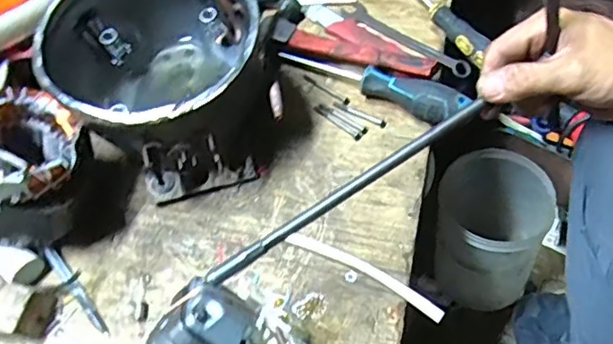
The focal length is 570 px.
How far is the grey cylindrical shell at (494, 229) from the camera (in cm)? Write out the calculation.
Endpoints: (492, 148), (492, 312)
True span ≈ 21.0 cm
Apparent span = 312 - 148 = 164 px
Distance from the camera = focal length × true span / apparent span = 570 × 21.0 / 164 = 73.0 cm
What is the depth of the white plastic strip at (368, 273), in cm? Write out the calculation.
Endpoints: (293, 234), (444, 315)
True span ≈ 14.7 cm
Apparent span = √((444 - 293)² + (315 - 234)²) = 171 px
Distance from the camera = focal length × true span / apparent span = 570 × 14.7 / 171 = 49.0 cm
